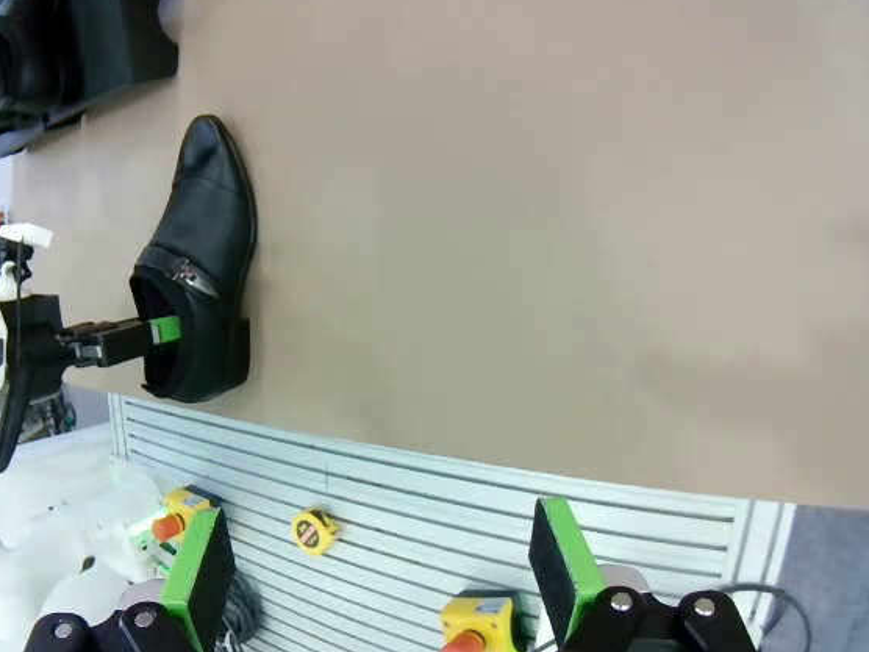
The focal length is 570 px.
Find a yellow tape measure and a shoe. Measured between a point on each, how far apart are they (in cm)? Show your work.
Yellow tape measure: pixel (314, 530), depth ≈ 70.3 cm
Shoe: pixel (189, 275), depth ≈ 48.1 cm
Gap in the image plane ≈ 30.9 cm
Depth gap = 70.3 − 48.1 = 22.2 cm
Straight-line distance = √(gap in the image plane² + depth gap²) = √(30.9² + 22.2²) = 38.0 cm
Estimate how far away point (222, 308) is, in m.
0.503
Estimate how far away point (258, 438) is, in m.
0.770
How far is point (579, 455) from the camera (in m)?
0.382
